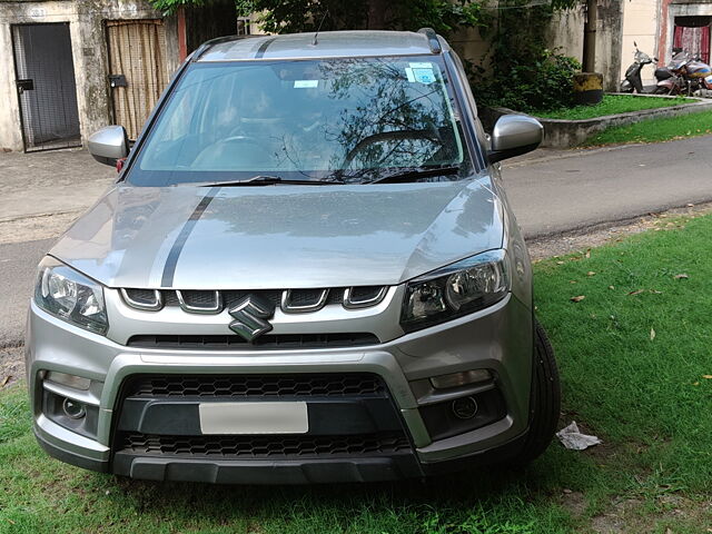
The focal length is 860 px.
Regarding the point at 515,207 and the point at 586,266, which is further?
the point at 515,207

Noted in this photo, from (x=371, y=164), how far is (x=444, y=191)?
445 millimetres

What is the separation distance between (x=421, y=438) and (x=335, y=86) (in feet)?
6.69

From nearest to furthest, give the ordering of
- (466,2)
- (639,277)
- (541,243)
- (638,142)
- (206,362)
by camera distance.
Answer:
(206,362) → (639,277) → (541,243) → (638,142) → (466,2)

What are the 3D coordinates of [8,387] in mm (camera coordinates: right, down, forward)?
(-1922, 667, 4734)

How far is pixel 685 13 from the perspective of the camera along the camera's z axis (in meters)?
27.2

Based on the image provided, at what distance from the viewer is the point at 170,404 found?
111 inches

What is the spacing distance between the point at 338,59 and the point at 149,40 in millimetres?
12031

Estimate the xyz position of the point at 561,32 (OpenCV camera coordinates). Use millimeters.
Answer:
(4471, -5101, 18656)

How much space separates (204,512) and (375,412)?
38.2 inches

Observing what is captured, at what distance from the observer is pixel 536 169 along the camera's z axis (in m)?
12.1

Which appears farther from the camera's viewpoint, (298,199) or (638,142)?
(638,142)

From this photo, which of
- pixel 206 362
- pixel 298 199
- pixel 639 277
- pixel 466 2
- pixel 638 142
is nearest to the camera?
pixel 206 362

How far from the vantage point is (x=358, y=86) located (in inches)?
166

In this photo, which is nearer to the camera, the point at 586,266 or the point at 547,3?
the point at 586,266

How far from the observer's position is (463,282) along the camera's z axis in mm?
2908

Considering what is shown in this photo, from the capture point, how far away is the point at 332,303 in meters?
2.79

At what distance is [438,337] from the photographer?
281 cm

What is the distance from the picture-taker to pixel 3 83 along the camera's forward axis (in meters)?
15.4

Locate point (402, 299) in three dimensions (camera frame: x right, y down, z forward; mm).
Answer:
(150, 107, 2789)

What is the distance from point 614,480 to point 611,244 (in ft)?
14.3

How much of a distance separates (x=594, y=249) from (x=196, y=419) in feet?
16.8

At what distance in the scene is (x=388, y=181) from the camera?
12.0 feet
